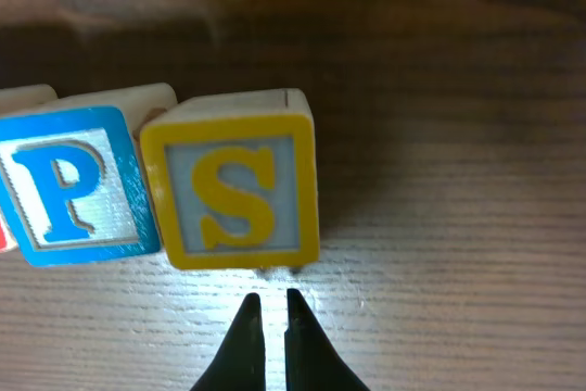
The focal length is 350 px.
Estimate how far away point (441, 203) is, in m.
0.094
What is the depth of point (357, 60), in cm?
8.1
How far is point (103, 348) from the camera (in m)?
0.121
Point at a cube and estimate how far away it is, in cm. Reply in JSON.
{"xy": [228, 146], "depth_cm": 6.0}
